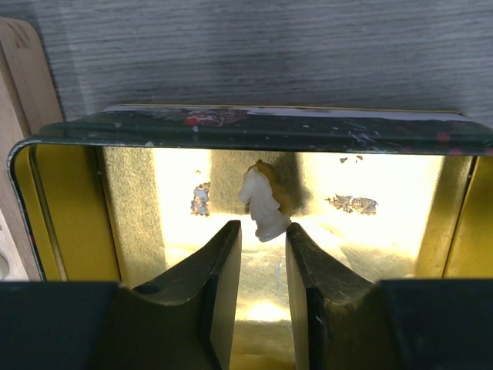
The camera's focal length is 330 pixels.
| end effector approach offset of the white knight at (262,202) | 0.6 cm |
